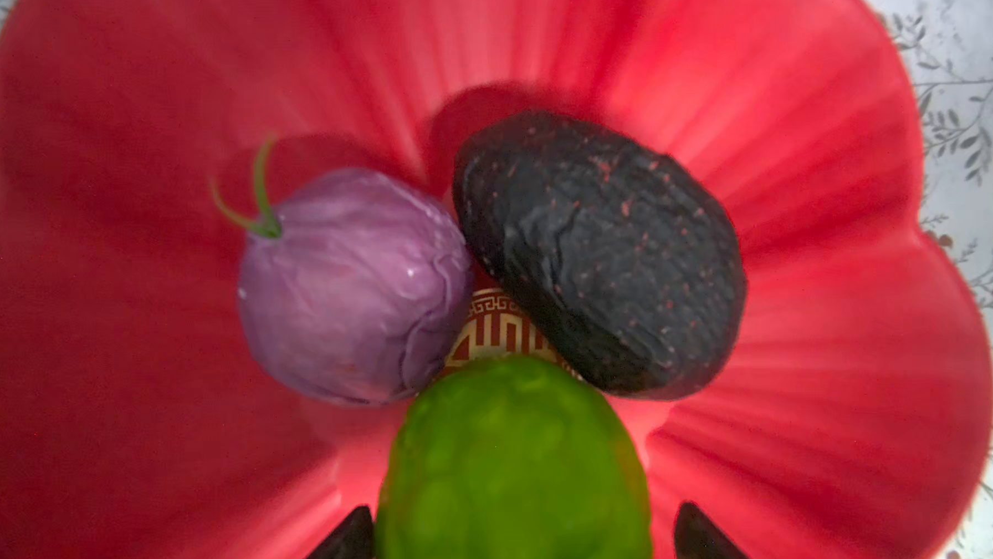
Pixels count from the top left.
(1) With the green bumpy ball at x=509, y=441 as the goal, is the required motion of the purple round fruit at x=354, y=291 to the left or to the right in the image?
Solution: Right
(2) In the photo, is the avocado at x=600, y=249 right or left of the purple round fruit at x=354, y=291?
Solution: Right
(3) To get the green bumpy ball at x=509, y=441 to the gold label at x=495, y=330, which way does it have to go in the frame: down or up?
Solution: Up
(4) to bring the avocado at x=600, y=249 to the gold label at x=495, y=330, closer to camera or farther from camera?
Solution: Farther
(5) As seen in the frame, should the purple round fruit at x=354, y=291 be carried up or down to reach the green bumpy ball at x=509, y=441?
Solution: Down
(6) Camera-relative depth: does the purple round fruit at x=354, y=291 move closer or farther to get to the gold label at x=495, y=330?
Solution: Farther
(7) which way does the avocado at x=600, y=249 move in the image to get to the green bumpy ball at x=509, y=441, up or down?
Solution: Down
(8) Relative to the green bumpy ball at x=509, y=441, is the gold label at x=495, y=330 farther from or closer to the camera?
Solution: Farther
